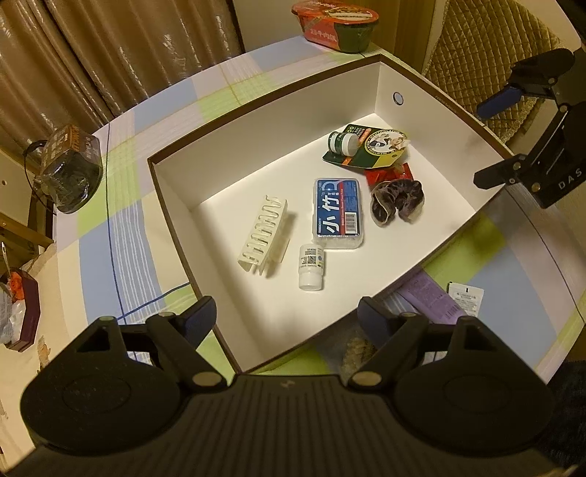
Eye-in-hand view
**If someone viewed this photo upside down, would the small white bottle at pixel (311,265) look higher than the green jar to them?
(1) yes
(2) no**
1

**Of the two ends of the x-interval covering the white sachet at pixel (465,297) and the green jar, which, left or right, is set by the white sachet at pixel (465,297)?
(1) right
(2) left**
1

